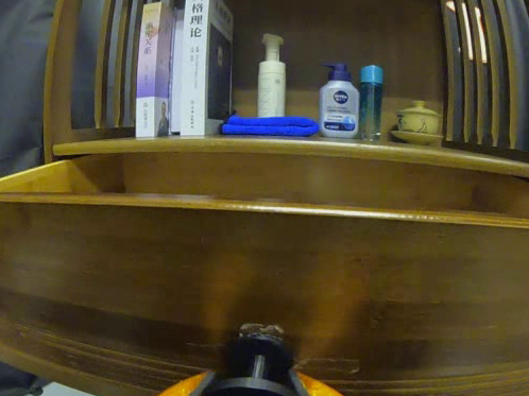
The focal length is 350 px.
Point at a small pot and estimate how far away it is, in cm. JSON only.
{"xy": [417, 119], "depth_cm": 47.9}
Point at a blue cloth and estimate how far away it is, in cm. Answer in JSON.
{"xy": [286, 124], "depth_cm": 46.3}
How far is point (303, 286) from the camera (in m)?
0.127
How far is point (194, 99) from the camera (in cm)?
42.8
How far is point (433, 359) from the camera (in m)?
0.133
